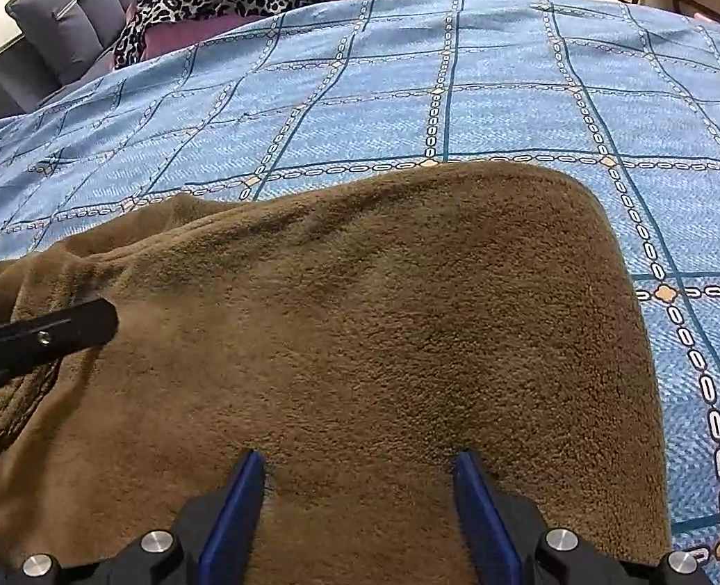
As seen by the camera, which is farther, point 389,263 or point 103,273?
point 103,273

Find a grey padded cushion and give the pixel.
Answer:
(76, 1)

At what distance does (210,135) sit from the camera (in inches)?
15.45

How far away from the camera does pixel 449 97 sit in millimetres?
346

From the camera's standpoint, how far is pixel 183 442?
12.2 centimetres

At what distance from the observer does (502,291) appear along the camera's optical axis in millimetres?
126

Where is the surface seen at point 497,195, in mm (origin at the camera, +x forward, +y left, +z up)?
(144, -48, 35)

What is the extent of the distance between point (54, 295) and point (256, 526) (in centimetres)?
15.9

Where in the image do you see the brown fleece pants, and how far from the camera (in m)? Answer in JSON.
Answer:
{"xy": [361, 327], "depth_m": 0.134}

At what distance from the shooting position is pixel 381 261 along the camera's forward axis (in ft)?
0.476

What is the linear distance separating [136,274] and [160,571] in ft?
0.492

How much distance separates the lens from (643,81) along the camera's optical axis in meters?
0.337

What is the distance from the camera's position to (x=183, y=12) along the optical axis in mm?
846

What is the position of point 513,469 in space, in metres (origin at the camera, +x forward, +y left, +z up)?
(0.099, -0.041, -0.045)

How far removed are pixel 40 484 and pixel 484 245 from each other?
18.7 centimetres

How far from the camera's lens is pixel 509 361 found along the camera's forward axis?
0.377ft

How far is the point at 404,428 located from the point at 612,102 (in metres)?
0.363

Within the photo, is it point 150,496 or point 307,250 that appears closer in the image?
point 150,496

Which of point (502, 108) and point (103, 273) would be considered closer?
point (103, 273)
